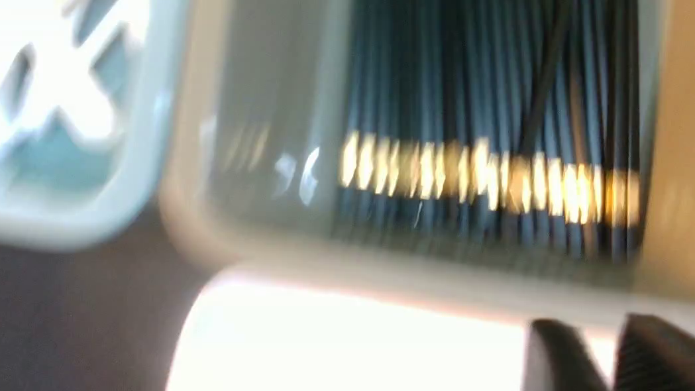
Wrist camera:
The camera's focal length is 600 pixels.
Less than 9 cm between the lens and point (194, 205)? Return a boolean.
False

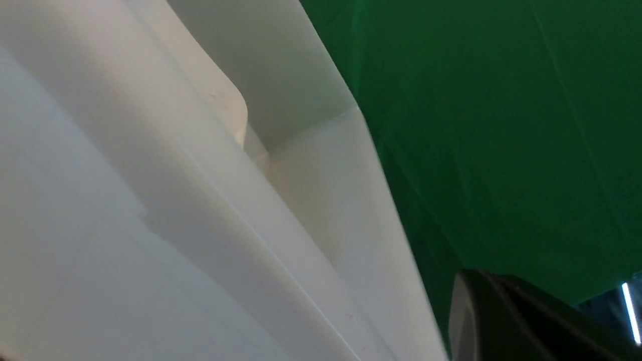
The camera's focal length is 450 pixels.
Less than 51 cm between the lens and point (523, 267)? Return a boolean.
False

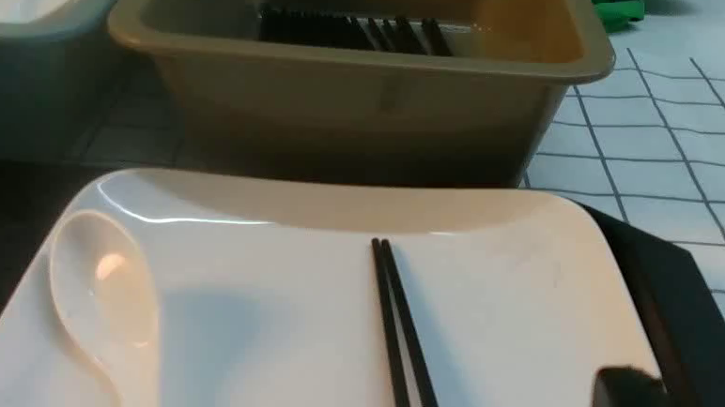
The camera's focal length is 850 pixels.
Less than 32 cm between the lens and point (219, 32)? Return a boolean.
False

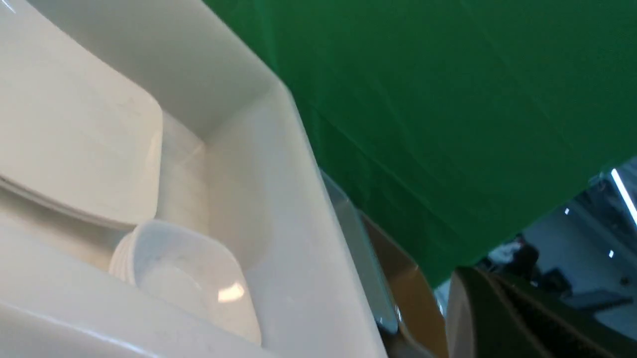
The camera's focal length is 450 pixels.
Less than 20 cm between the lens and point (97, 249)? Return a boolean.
False

